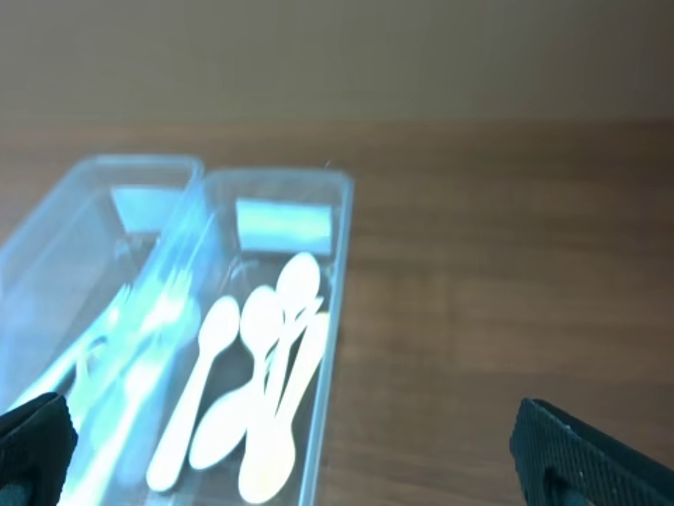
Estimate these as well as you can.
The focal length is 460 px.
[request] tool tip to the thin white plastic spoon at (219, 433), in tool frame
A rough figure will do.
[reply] Left by 0.05 m / down by 0.18 m / forward by 0.16 m
